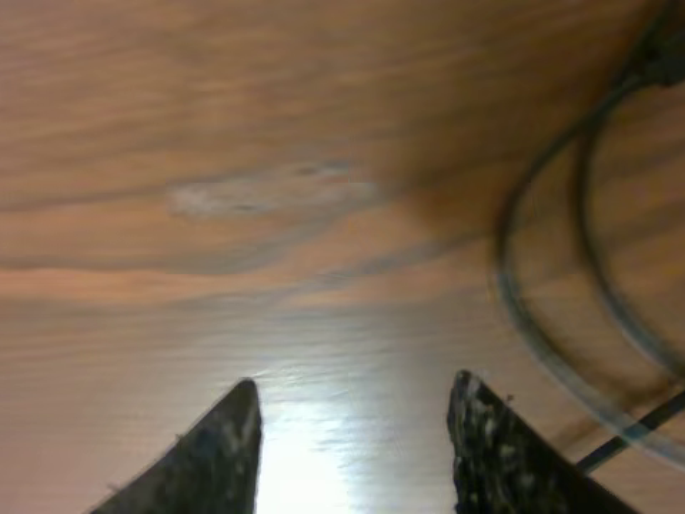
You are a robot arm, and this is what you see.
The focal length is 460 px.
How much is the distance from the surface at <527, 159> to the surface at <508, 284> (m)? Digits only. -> 0.046
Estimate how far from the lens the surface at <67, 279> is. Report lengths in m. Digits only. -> 0.202
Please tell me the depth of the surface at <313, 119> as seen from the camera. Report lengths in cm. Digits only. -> 17.8
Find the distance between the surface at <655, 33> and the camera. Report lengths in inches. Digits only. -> 6.1
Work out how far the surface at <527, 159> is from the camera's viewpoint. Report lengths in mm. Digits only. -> 165
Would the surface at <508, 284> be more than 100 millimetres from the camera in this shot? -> Yes.
